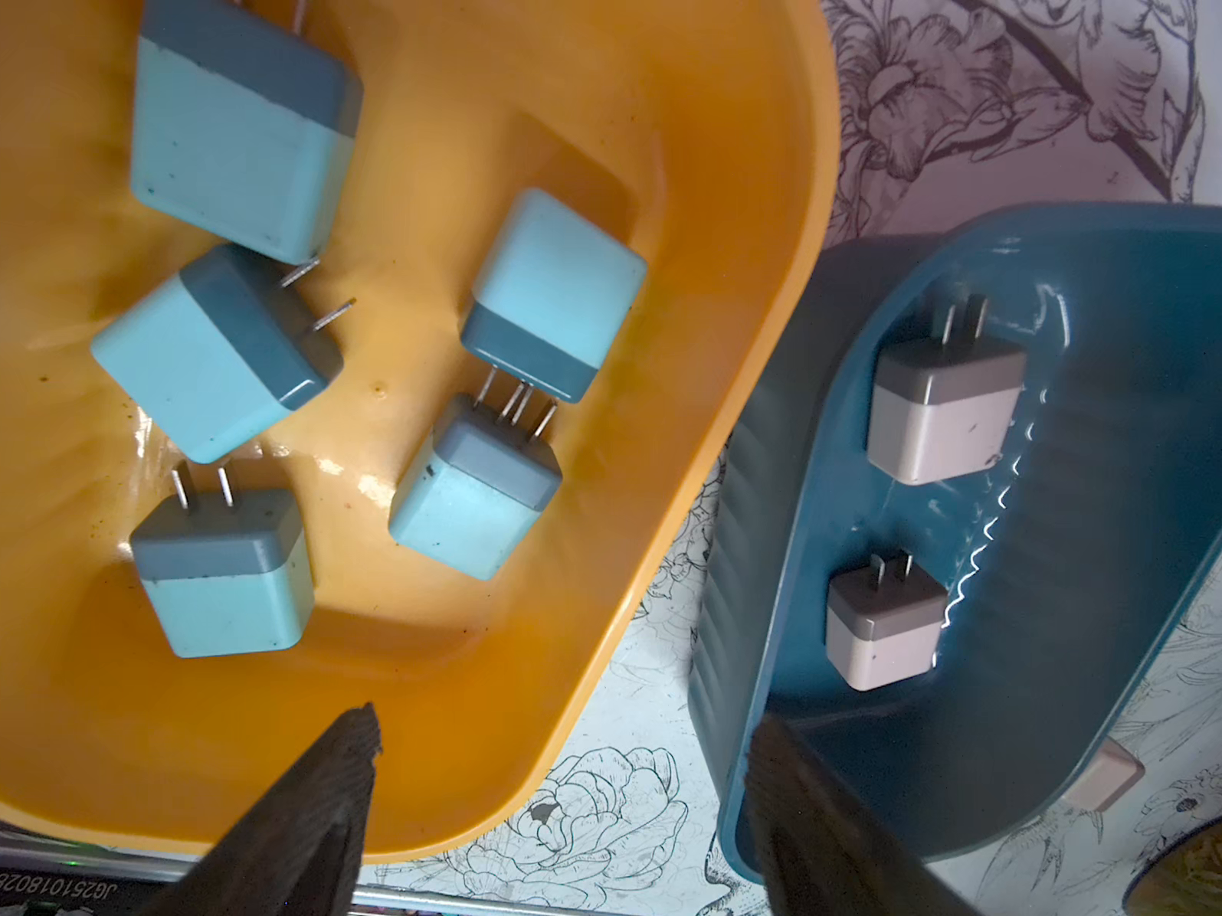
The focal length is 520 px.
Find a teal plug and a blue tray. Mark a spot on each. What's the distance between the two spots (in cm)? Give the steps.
Teal plug: at (218, 547), depth ≈ 15.4 cm
Blue tray: at (1158, 304), depth ≈ 17.8 cm
Gap across the image ≈ 31.8 cm
Depth gap = 17.8 − 15.4 = 2.4 cm
Distance = √(gap across the image² + depth gap²) = √(31.8² + 2.4²) = 31.9 cm
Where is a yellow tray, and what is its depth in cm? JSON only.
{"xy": [663, 109], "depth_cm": 15.0}
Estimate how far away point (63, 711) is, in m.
0.149
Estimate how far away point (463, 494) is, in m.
0.161
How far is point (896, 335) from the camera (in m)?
0.195
